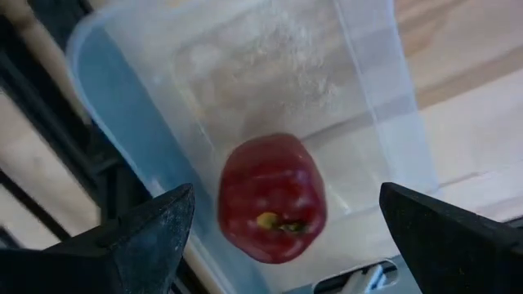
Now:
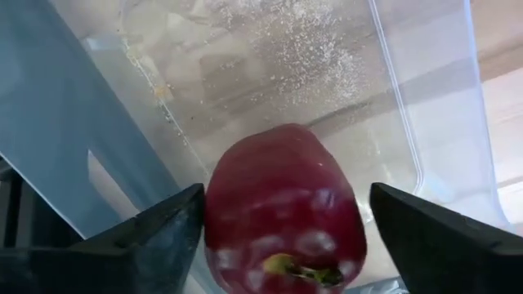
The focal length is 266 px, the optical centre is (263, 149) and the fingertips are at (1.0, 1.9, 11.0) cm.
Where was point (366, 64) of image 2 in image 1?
[350, 92]
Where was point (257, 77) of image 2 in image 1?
[270, 102]
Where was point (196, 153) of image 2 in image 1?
[220, 159]
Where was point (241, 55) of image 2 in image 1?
[259, 86]
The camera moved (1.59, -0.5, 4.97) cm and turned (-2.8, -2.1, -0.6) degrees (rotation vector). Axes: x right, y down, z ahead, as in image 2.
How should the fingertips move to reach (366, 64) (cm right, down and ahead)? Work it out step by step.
In image 1: (350, 92)
Lens distortion: small, but the shift is too small to rely on once the turn is undone
Estimated depth: about 14.0 cm
Right of the camera = (x - centre x) * depth / focal length = (366 - 263) * 14.0 / 266 = 5.4 cm
Down from the camera = (y - centre y) * depth / focal length = (64 - 149) * 14.0 / 266 = -4.5 cm
Offset = (right, down, depth) - fingertips = (5.4, -4.5, 14.0) - (1.0, 1.9, 11.0) = (4.4, -6.4, 3.0) cm
Is that point where the fingertips would close? no
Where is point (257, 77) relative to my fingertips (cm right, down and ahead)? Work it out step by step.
In image 1: (270, 102)
Lens distortion: small
Corrected for the turn = (270, 102) rotated by (2.8, 2.1, 0.6) degrees = (280, 89)
Shift in x = 280 - 257 = 23 px
Pixels from centre = 280 - 263 = 17 px
Depth = (focal length * move right - pixels from centre * move ahead) / shift = (266 * 1.59 - 17 * 4.97) / 23 = (422.94 - 84.49) / 23 = 338.45 / 23 = 14.7 cm
Right of the camera = (x - centre x) * depth / focal length = (257 - 263) * 14.7 / 266 = -0.3 cm
Down from the camera = (y - centre y) * depth / focal length = (77 - 149) * 14.7 / 266 = -4.0 cm
Offset = (right, down, depth) - fingertips = (-0.3, -4.0, 14.7) - (1.0, 1.9, 11.0) = (-1.3, -5.9, 3.7) cm
Is that point where the fingertips would close? no
